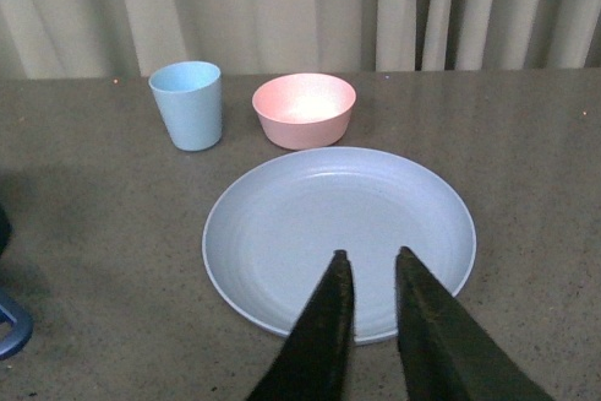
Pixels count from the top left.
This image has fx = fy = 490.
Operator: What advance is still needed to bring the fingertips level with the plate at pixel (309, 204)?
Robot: 296 millimetres
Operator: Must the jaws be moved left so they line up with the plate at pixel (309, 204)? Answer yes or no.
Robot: yes
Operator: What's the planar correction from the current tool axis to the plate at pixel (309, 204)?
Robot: 31 millimetres to the left; 202 millimetres down
